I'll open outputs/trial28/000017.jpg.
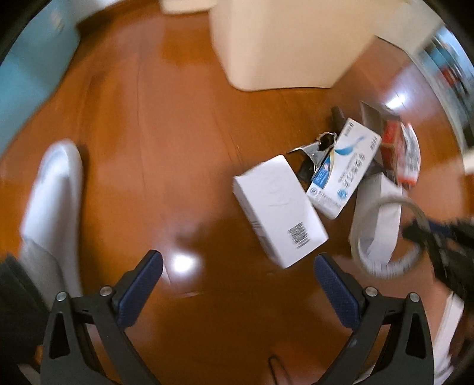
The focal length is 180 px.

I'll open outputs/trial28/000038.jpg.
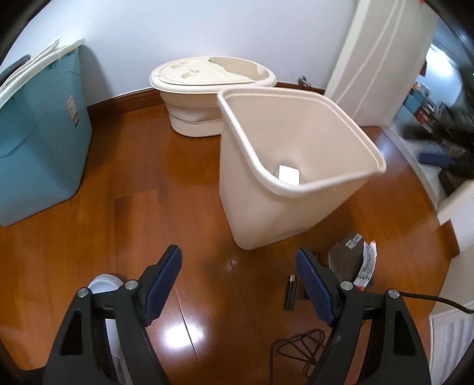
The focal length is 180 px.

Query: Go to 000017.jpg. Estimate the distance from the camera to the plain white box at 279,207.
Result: 180 mm.
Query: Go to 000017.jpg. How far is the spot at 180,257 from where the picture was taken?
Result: 220 mm.
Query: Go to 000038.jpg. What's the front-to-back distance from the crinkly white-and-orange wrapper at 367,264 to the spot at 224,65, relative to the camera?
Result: 197 mm.
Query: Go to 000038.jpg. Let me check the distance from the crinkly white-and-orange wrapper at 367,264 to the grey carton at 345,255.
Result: 93 mm.
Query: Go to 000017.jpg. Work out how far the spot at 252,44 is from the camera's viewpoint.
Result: 148 mm.
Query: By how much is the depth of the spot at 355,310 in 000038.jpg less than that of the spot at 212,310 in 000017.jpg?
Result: 159 mm.
